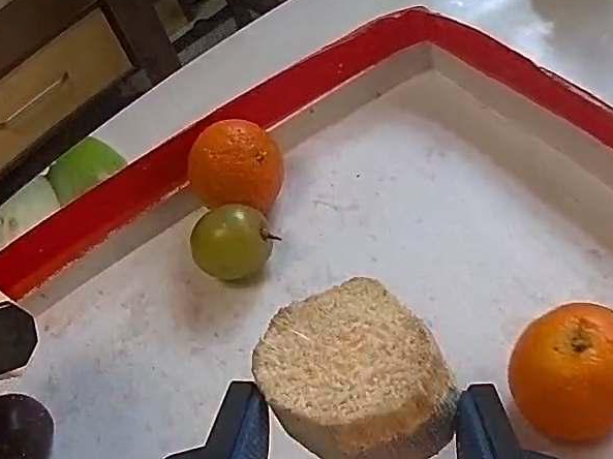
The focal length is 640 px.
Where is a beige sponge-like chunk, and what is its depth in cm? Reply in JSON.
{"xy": [349, 371], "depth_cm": 11.5}
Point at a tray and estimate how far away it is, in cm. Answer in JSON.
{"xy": [453, 171], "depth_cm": 22.9}
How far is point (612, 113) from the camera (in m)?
0.191
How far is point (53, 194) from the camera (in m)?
0.261
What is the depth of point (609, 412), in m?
0.141
